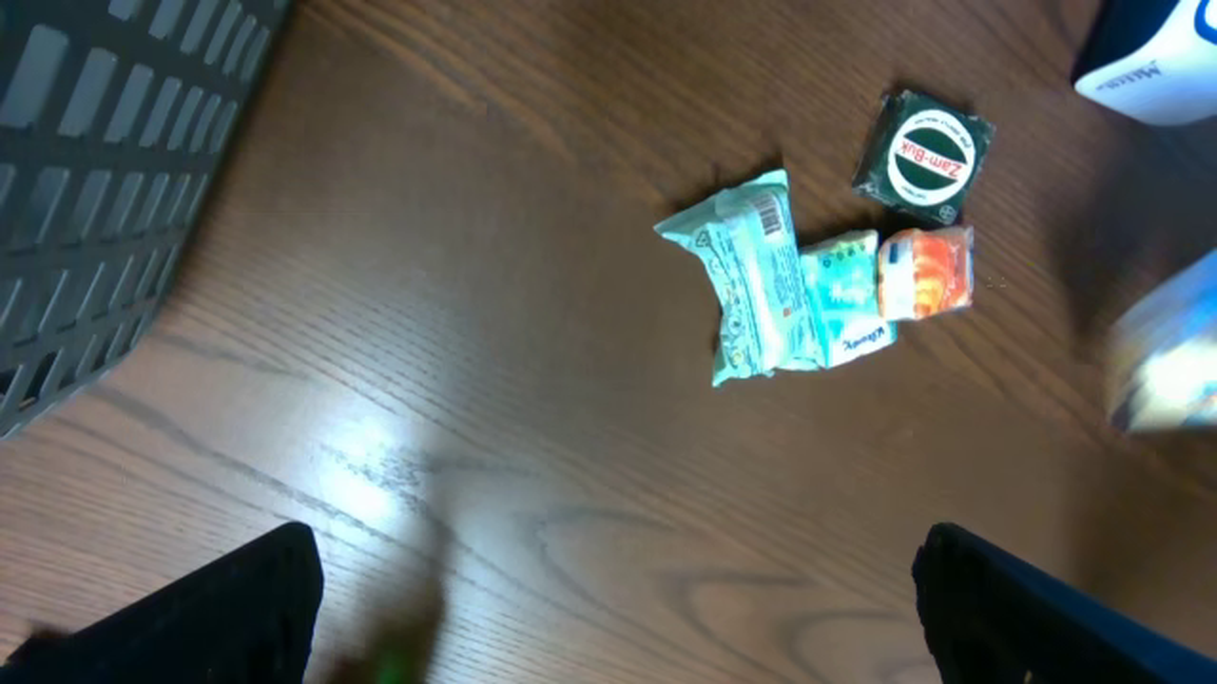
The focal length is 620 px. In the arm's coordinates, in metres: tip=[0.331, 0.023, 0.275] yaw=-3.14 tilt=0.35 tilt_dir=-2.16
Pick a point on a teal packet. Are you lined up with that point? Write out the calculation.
Teal packet: at (733, 228)
Going straight down, the gripper lands at: (517, 320)
Error right in the picture ≈ 0.117 m
Error up in the picture ≈ 0.056 m
Picture right, in the arm's axes = (cos(yaw), sin(yaw)) = (cos(-3.14), sin(-3.14)) = (-1.000, -0.002)
Picture up, in the arm's axes = (-sin(yaw), cos(yaw)) = (0.002, -1.000)
Move = error right × picture right + error up × picture up = 0.117 × (-1.000, -0.002) + 0.056 × (0.002, -1.000) = (-0.117, -0.056) m
New position = tip + move = (0.331, 0.023) + (-0.117, -0.056) = (0.214, -0.033) m
Length of the move = √((-0.117)² + (-0.056)²) = 0.130 m
Lined up (within 0.02 m)? 0.130 ≥ 0.02, so no
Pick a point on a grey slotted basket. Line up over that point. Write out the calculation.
Grey slotted basket: at (128, 73)
Going straight down, the gripper lands at: (517, 320)
Error right in the picture ≈ -0.132 m
Error up in the picture ≈ 0.101 m
Picture right, in the arm's axes = (cos(yaw), sin(yaw)) = (cos(-3.14), sin(-3.14)) = (-1.000, -0.002)
Picture up, in the arm's axes = (-sin(yaw), cos(yaw)) = (0.002, -1.000)
Move = error right × picture right + error up × picture up = -0.132 × (-1.000, -0.002) + 0.101 × (0.002, -1.000) = (0.132, -0.101) m
New position = tip + move = (0.331, 0.023) + (0.132, -0.101) = (0.463, -0.078) m
Length of the move = √(0.132² + (-0.101)²) = 0.166 m
Lined up before the move (within 0.02 m)? 0.166 ≥ 0.02, so no
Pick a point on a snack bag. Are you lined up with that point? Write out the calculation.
Snack bag: at (923, 257)
Going straight down, the gripper lands at: (517, 320)
Error right in the picture ≈ 0.230 m
Error up in the picture ≈ 0.042 m
Picture right, in the arm's axes = (cos(yaw), sin(yaw)) = (cos(-3.14), sin(-3.14)) = (-1.000, -0.002)
Picture up, in the arm's axes = (-sin(yaw), cos(yaw)) = (0.002, -1.000)
Move = error right × picture right + error up × picture up = 0.230 × (-1.000, -0.002) + 0.042 × (0.002, -1.000) = (-0.230, -0.042) m
New position = tip + move = (0.331, 0.023) + (-0.230, -0.042) = (0.101, -0.019) m
Length of the move = √((-0.230)² + (-0.042)²) = 0.234 m
Lined up (within 0.02 m)? 0.234 ≥ 0.02, so no
